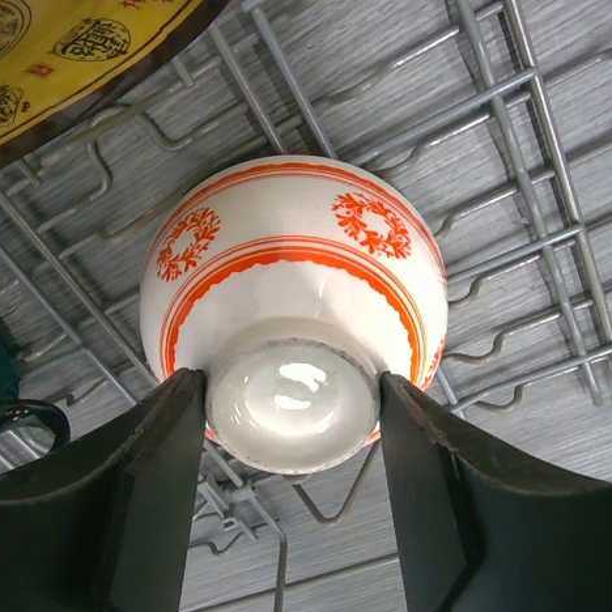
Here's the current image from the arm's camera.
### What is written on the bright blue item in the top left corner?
The item in the top left corner is yellow, not blue, and it has Chinese-style characters on it.

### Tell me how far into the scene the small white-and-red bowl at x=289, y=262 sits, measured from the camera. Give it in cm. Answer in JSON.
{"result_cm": 13.8}

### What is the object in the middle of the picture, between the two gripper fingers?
An upside-down bowl

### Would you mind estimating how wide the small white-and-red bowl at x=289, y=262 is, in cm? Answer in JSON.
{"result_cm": 8.6}

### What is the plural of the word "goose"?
Geese

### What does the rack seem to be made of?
Metal wire

